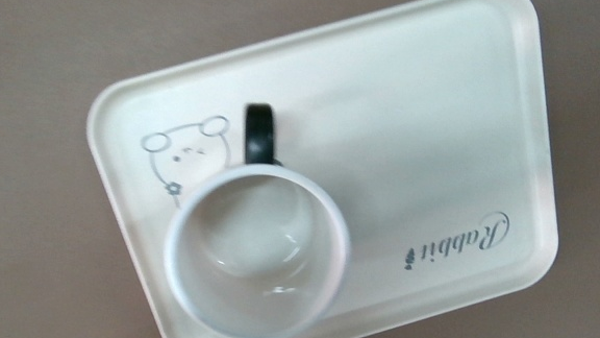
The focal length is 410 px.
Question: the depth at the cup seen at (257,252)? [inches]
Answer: Roughly 11.7in from the viewpoint.

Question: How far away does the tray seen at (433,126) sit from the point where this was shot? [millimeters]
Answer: 286mm or so.

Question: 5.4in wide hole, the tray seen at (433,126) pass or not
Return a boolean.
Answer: False

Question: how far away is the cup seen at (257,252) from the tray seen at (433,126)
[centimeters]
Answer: Estimated: 15.5cm.

